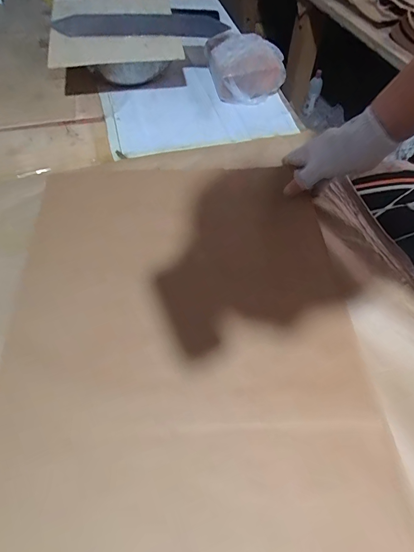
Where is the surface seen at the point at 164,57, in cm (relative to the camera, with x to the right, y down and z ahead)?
(-8.1, -41.5, 67.0)

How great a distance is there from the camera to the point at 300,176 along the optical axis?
46.3 cm

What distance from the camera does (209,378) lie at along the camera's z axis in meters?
0.337

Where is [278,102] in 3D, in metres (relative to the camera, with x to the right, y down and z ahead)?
(0.139, -0.339, 0.693)

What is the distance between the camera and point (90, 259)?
1.349ft

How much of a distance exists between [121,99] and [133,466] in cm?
65.9

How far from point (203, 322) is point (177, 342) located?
0.036m

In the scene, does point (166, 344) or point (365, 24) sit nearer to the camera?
point (166, 344)

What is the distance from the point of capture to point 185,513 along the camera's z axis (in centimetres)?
27.5

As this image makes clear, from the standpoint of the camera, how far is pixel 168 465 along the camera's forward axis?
0.291m

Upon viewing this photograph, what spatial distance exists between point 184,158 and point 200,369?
0.391 m

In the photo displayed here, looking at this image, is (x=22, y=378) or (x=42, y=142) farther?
(x=42, y=142)

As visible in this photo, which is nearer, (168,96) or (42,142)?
(42,142)

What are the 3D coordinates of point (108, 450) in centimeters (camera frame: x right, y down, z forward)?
(-8.7, 15.3, 29.3)

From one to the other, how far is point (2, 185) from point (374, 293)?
1.920 feet

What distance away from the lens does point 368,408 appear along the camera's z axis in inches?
12.96

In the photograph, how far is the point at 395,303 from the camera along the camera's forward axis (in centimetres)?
42.6

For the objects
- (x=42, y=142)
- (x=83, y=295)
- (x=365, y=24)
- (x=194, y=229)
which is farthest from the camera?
(x=365, y=24)

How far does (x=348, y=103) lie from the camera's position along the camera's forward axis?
6.078 ft

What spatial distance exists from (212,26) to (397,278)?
2.140ft

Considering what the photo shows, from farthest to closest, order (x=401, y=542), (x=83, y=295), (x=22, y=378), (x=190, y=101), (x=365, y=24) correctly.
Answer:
(x=365, y=24) → (x=190, y=101) → (x=83, y=295) → (x=22, y=378) → (x=401, y=542)

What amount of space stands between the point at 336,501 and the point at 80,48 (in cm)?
79.6

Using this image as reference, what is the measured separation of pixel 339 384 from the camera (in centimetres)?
33.9
